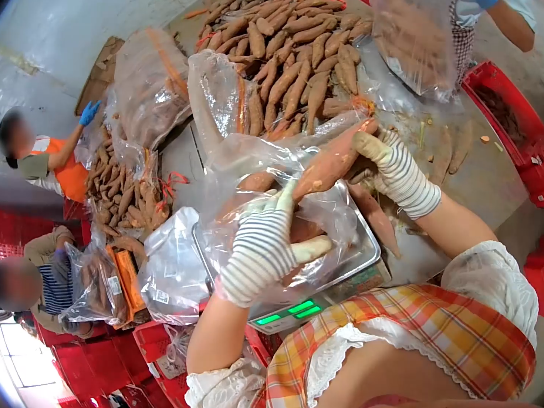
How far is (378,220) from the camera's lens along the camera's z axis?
43.4cm

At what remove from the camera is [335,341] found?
0.781 ft

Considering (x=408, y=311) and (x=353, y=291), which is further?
(x=353, y=291)

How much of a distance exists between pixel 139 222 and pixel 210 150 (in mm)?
449

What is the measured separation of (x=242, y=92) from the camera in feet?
1.84

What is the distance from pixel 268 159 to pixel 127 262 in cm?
69.8

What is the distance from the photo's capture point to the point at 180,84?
0.59m

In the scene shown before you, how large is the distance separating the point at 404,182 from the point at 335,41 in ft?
1.72

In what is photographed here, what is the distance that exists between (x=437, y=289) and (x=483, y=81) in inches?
58.22

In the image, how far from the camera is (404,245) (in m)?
0.44

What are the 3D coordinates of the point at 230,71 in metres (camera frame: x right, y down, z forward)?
(-0.130, -0.378, 0.569)

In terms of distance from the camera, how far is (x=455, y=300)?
6.89 inches

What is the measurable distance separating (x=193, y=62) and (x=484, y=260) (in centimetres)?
82.8

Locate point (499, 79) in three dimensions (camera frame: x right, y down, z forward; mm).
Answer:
(1417, -797, 701)

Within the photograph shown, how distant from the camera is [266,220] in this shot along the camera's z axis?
0.895 ft

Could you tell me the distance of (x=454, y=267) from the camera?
252mm

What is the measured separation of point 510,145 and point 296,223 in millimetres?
1225

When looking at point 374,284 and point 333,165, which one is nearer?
point 333,165

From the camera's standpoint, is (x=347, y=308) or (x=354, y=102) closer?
(x=347, y=308)

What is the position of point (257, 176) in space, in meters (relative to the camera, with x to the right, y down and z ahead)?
(-0.026, -0.049, 0.398)

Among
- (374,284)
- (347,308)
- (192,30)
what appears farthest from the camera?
(192,30)

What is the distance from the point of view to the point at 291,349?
27.3cm

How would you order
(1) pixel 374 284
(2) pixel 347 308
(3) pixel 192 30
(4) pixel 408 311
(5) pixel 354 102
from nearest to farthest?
1. (4) pixel 408 311
2. (2) pixel 347 308
3. (1) pixel 374 284
4. (5) pixel 354 102
5. (3) pixel 192 30
